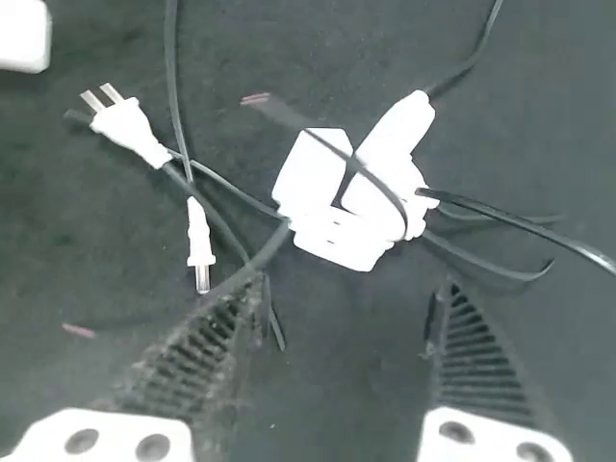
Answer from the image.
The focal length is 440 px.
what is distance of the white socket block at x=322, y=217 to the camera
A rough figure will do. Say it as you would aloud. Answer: Ten inches
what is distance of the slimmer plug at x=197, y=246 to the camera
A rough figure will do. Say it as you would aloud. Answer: Ten inches
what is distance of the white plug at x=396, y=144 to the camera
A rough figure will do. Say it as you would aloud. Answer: Ten inches
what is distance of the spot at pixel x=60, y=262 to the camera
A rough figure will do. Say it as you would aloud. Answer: Nine inches
